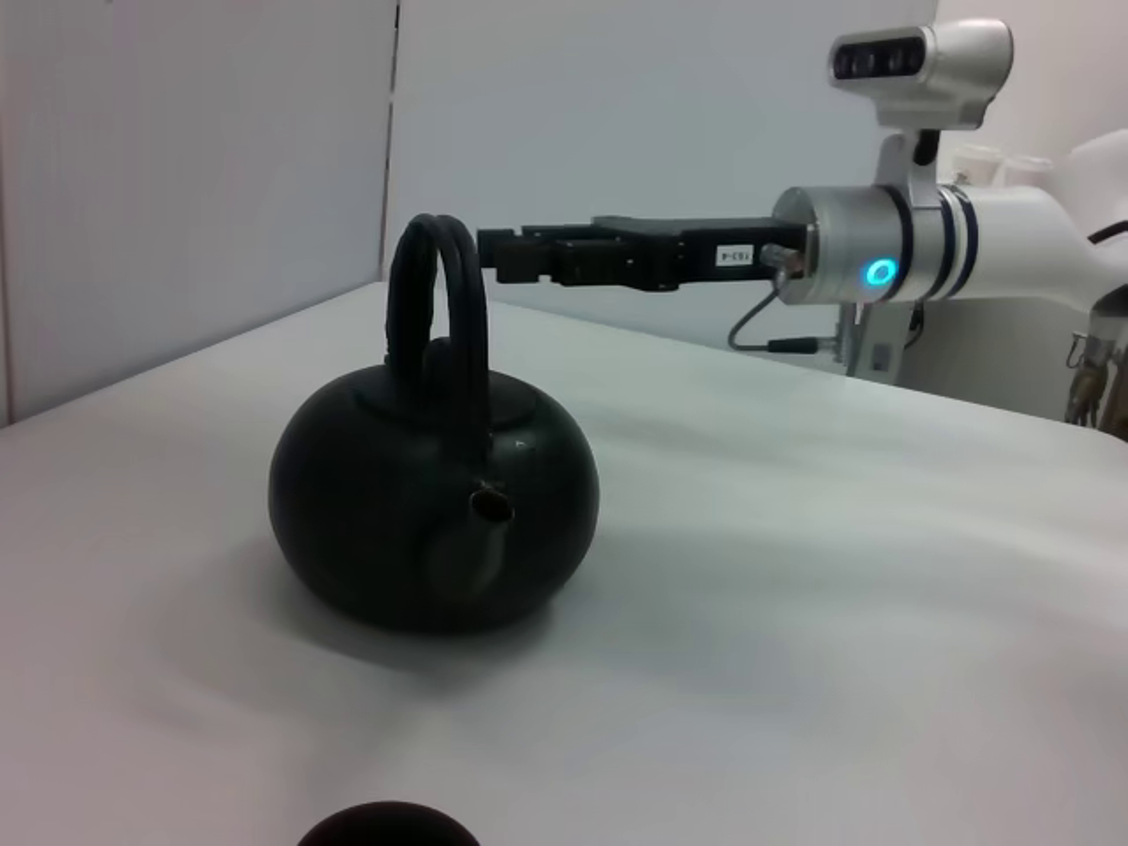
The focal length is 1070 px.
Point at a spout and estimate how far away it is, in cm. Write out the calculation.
Pixel: (467, 550)
Edges: (448, 526), (499, 569)
Span in pixels = √((499 - 448)² + (569 - 526)²) = 67 px
Physical span ≈ 2.4 cm
Depth = focal length × physical span / span in pixels = 1070 × 2.4 / 67 = 38.3 cm
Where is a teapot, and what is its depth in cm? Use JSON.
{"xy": [436, 483], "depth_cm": 37.4}
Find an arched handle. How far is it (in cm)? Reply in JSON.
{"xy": [432, 238], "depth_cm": 40.0}
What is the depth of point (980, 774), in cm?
38.3
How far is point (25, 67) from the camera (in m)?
0.508
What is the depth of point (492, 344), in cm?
78.3
